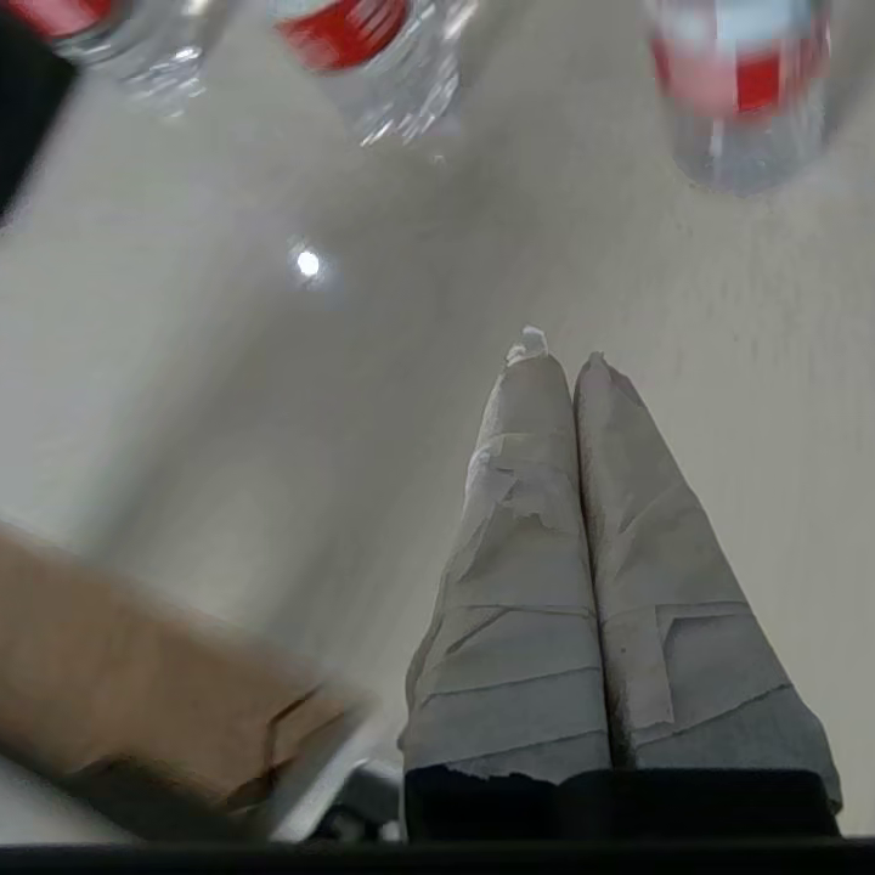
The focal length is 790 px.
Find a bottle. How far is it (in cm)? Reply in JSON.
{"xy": [739, 50], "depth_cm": 25.1}
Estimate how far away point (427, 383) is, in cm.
36.3
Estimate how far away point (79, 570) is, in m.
0.40
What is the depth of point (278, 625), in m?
0.35
